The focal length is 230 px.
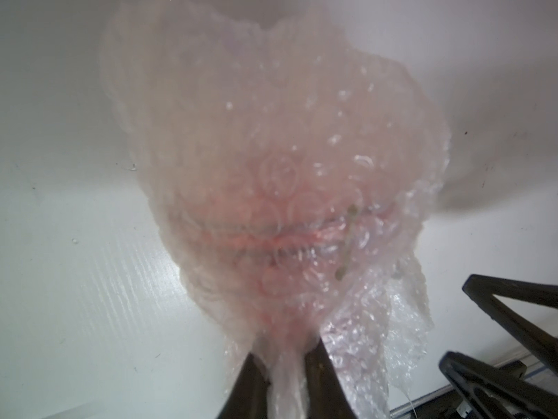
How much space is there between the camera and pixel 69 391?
16.4 cm

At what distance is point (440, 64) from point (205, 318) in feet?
0.77

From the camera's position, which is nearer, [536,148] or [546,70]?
[546,70]

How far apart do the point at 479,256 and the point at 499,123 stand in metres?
0.13

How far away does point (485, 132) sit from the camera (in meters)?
0.19

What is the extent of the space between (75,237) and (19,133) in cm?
5.2

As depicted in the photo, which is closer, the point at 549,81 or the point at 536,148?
the point at 549,81

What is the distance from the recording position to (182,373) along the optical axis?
0.610ft

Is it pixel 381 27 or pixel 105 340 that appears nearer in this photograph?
pixel 381 27

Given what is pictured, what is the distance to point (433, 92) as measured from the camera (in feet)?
0.53

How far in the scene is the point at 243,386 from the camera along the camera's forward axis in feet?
0.22

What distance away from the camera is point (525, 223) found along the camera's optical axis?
0.791 ft

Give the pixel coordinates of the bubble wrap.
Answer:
(281, 173)

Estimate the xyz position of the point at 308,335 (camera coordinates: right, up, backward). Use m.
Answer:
(0.011, -0.043, -0.086)

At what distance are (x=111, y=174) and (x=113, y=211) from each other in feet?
0.07

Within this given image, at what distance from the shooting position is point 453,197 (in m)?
0.20

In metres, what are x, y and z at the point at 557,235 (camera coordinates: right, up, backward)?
(0.333, -0.029, -0.265)

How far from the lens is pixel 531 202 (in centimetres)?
23.2
